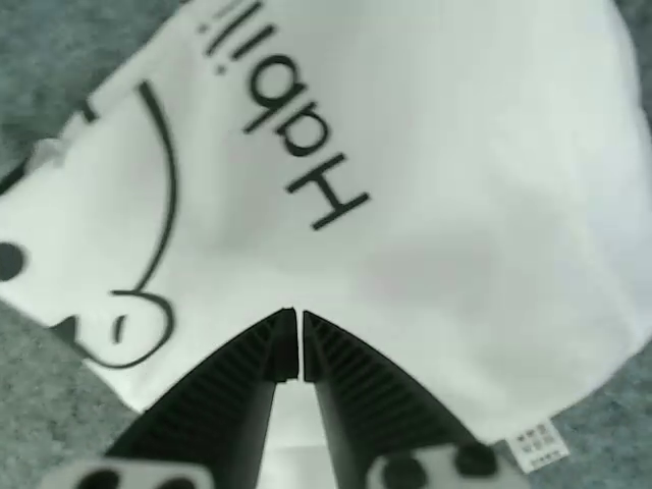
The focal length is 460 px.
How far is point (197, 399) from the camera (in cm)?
9.5
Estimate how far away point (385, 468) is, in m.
0.072
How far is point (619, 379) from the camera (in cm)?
15.8
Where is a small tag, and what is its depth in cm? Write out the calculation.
Pixel: (539, 443)
Endpoints: (514, 458), (560, 436)
Apparent size = sqrt((560 - 514)^2 + (458 - 436)^2) = 51 px
True size ≈ 1.9 cm
Distance = focal length * true size / apparent size = 460 * 1.9 / 51 = 17.1 cm
